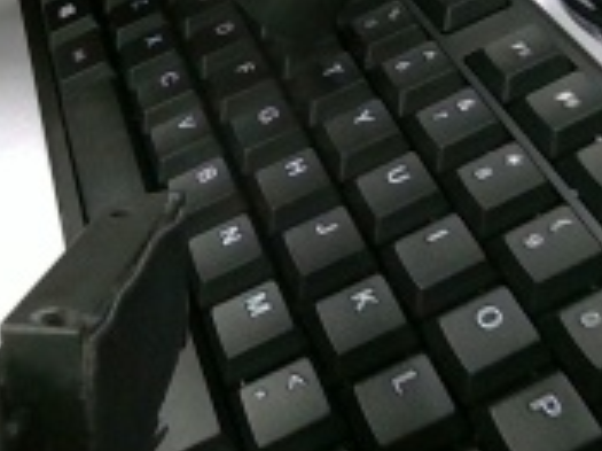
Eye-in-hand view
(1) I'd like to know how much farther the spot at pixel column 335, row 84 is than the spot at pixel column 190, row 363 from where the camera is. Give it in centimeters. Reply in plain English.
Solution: 3.1 cm more distance.
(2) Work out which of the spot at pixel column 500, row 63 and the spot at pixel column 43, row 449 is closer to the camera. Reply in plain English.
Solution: The spot at pixel column 43, row 449.
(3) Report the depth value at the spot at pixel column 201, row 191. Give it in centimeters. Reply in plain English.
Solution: 17.1 cm.
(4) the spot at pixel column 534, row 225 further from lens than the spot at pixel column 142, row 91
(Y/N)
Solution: N
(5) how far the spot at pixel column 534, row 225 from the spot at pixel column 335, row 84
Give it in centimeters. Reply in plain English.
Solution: Around 6.2 cm, point to point.
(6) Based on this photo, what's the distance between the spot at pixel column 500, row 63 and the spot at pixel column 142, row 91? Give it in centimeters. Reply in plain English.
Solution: Close to 9.2 cm.
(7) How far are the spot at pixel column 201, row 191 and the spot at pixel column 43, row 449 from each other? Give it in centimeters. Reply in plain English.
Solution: Roughly 10.6 cm.
